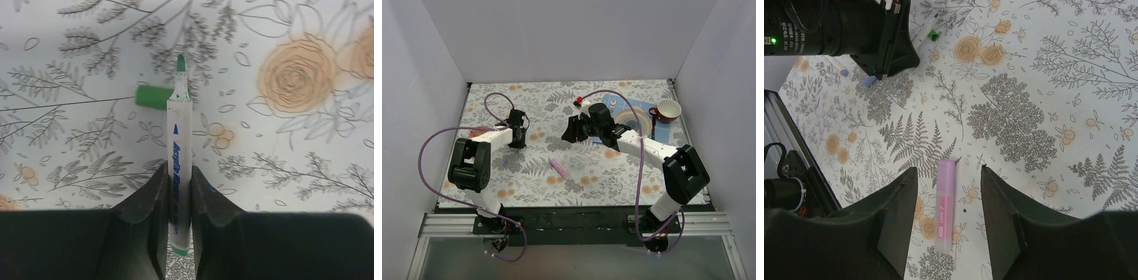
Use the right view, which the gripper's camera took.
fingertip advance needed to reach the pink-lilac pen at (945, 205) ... 0.044 m
